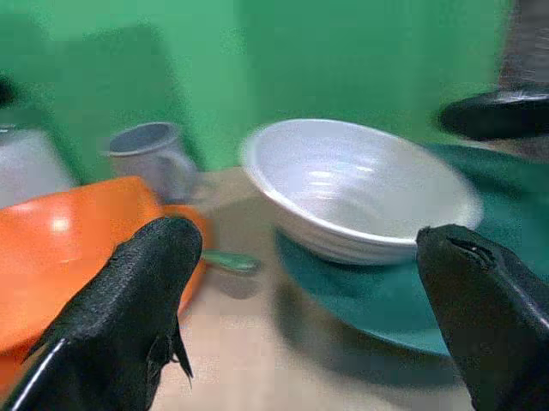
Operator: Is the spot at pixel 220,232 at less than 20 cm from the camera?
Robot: no
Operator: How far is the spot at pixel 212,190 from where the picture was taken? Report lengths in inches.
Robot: Roughly 16.0 in from the viewpoint.
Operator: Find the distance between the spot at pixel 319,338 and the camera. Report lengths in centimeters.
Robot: 22.1 cm or so.
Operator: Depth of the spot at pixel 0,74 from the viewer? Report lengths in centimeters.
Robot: Roughly 38.4 cm.
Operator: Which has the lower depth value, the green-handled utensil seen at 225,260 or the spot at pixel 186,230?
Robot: The spot at pixel 186,230 is nearer.
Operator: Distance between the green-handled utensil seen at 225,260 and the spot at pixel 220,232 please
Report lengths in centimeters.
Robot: Roughly 5.6 cm.
